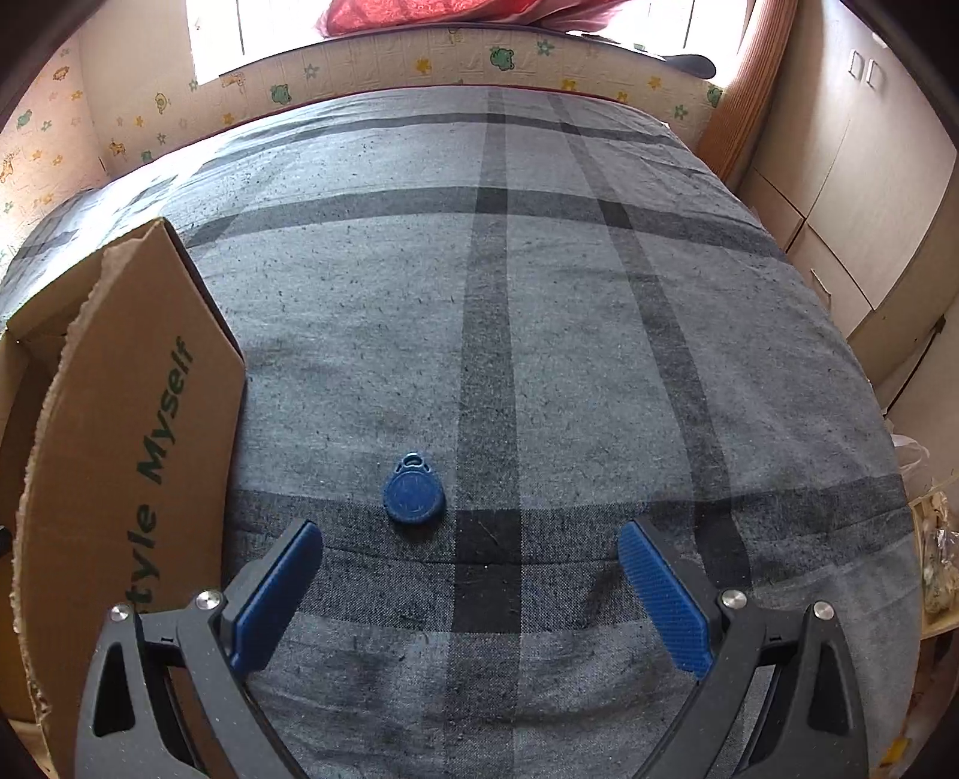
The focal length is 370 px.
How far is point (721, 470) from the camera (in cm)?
16.0
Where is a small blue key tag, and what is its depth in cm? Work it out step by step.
Location: (413, 494)
Edges: (384, 503), (439, 478)
Apparent size = sqrt((439 - 384)^2 + (503 - 478)^2) = 60 px
Real size ≈ 2.7 cm
Distance = focal length * real size / apparent size = 370 * 2.7 / 60 = 16.7 cm
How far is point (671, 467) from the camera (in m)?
0.162
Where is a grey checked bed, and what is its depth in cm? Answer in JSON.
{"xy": [599, 359], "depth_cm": 19.7}
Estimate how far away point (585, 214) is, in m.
0.284
